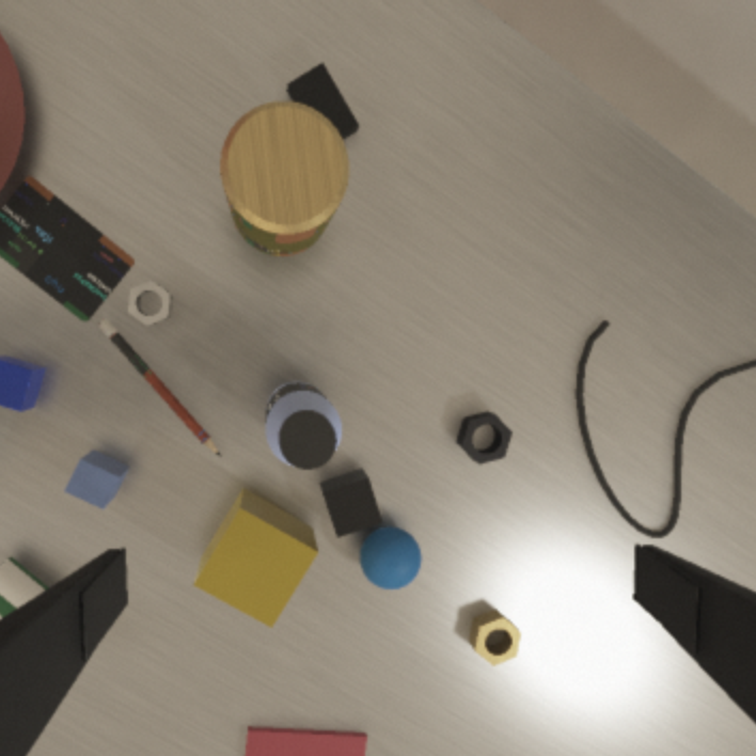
Along the gripper's forward direction, how far do the fingertips have left to the bottle?
22.4 cm
How far do the fingertips need to slide left or right to match up with the nut @ (137, 297)?
left: 13.7 cm
For a straight-on approach to the can, what lateral and vertical repositioning does the gripper need first?
left: 3.4 cm, up: 12.5 cm
how far r the fingers from the block @ (351, 502)
33.3 cm
Please estimate the fingertips' distance from the block @ (97, 479).
35.0 cm
In image terms, is the block @ (257, 558) left of the end effector?
yes
In tool terms, how much left/right and up/down until the tool tip points at the pencil?
left: 12.7 cm, up: 1.0 cm
If I want the fingers aimed exactly at the point at (225, 746), how do I shift them without going forward?
left: 8.7 cm, down: 25.4 cm
